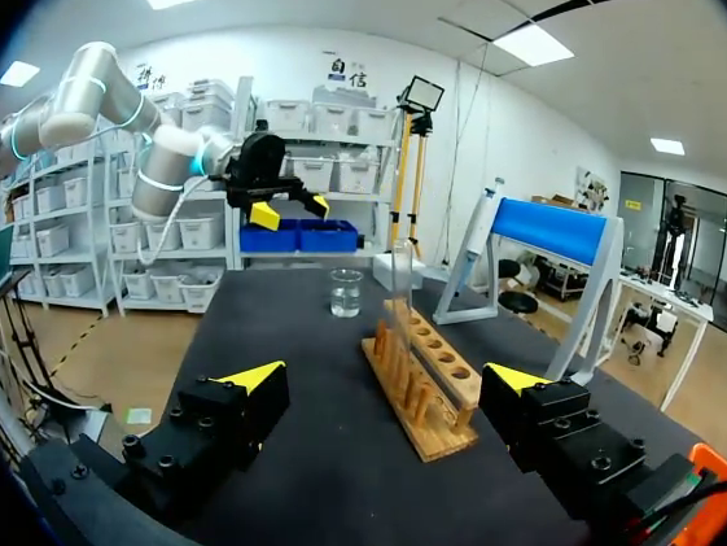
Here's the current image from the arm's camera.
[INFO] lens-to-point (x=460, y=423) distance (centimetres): 24
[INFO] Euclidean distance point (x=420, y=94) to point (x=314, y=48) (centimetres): 128
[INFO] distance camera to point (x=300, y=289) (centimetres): 67
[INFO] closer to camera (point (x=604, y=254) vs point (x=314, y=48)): point (x=604, y=254)
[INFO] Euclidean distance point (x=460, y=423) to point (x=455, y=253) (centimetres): 285
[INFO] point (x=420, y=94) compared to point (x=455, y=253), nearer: point (x=420, y=94)
